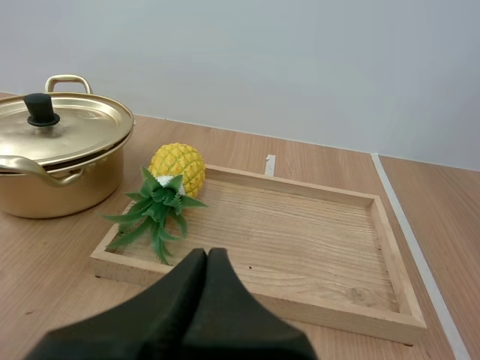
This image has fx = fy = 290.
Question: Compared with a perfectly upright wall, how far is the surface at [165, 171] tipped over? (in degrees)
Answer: 68°

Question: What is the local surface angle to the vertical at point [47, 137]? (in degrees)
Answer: 86°

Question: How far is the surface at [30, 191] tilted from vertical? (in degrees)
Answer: 15°

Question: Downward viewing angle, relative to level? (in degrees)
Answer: 36°

